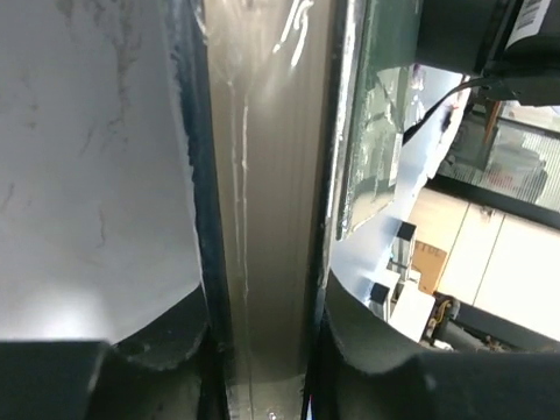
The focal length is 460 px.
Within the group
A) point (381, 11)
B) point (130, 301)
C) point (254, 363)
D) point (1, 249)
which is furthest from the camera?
point (381, 11)

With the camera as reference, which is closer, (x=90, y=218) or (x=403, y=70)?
(x=90, y=218)

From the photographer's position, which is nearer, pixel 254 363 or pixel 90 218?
pixel 254 363

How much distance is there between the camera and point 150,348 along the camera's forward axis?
7.2cm

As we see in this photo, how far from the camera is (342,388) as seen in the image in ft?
0.22

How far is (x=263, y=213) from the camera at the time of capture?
71 millimetres

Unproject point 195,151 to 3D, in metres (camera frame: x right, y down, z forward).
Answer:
(-0.012, -0.008, 0.064)

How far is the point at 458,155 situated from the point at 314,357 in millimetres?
4500

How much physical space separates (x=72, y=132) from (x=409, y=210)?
72.6cm

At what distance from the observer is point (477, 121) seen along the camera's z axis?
13.561ft

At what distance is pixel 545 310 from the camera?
3862 millimetres

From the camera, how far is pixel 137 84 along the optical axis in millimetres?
135

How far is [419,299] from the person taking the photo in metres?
0.97

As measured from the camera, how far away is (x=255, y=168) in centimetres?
6.6

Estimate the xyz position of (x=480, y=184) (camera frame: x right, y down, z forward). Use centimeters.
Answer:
(184.1, -23.7, 418.6)

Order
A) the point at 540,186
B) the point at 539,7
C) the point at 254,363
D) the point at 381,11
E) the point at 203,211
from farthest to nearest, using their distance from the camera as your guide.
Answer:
the point at 540,186 → the point at 539,7 → the point at 381,11 → the point at 254,363 → the point at 203,211

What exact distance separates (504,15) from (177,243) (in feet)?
0.79

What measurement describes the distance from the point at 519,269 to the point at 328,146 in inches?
177.26

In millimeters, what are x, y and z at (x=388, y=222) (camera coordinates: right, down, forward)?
(149, 17, 628)

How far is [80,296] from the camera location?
0.15 m

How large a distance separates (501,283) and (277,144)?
445.7 cm

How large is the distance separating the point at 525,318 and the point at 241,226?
444.7 centimetres

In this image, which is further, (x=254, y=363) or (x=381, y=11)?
(x=381, y=11)
